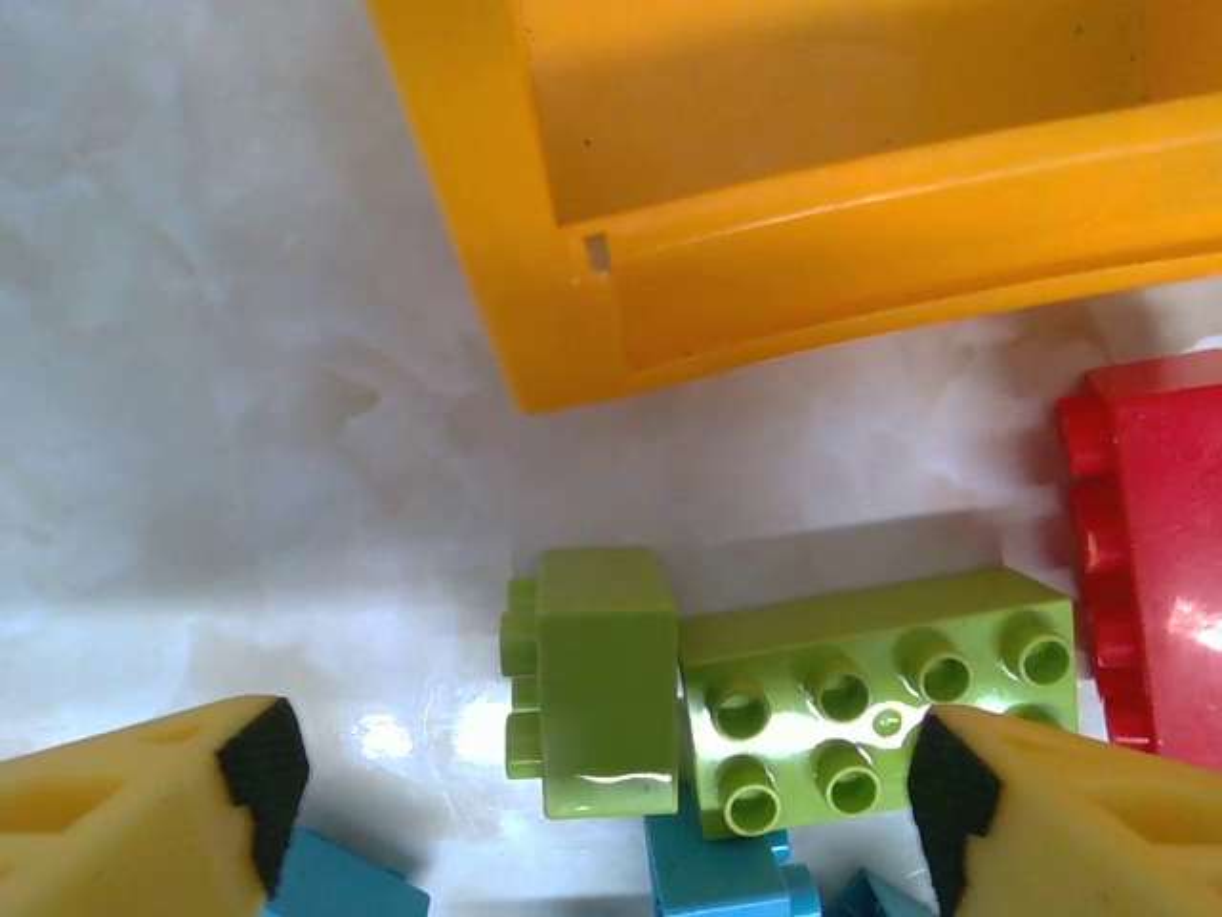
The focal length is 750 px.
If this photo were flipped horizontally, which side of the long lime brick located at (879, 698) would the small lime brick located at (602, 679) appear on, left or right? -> right
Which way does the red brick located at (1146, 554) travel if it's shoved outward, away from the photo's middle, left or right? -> right
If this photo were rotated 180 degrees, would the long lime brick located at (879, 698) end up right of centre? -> no
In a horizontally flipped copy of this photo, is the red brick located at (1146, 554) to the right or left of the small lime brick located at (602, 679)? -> left
